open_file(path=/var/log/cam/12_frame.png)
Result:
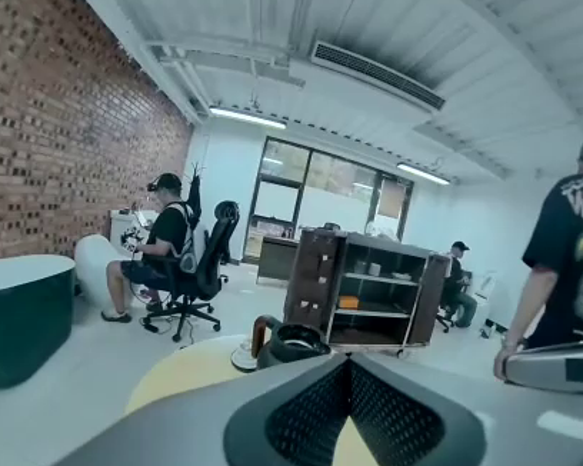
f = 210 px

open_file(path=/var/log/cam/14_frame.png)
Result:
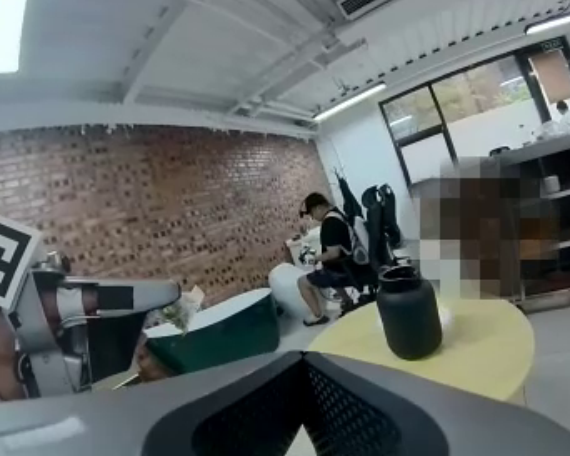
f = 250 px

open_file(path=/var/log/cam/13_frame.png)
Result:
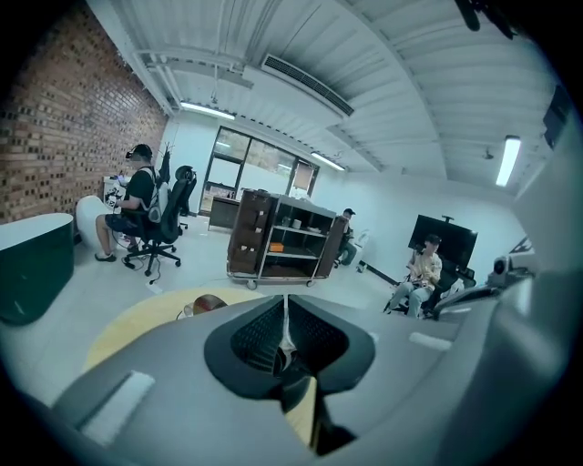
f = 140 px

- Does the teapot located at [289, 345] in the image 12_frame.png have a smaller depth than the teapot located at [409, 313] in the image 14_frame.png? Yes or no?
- Yes.
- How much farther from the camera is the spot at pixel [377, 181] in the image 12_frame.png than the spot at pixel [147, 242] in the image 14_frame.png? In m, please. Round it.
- 2.4 m.
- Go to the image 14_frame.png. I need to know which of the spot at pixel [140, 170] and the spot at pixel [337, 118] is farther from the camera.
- The spot at pixel [337, 118].
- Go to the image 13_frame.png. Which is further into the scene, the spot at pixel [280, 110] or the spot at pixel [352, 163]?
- The spot at pixel [352, 163].
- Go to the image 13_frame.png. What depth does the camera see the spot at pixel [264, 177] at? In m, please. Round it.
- 4.2 m.
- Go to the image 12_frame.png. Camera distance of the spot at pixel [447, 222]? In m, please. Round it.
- 3.9 m.
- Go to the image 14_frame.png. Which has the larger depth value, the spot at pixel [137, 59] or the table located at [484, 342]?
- The spot at pixel [137, 59].
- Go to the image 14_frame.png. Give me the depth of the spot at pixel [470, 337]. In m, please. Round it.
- 0.5 m.
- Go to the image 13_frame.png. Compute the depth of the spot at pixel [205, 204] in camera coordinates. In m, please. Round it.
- 3.7 m.
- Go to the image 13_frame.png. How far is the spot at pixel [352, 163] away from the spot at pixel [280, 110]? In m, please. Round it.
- 2.7 m.
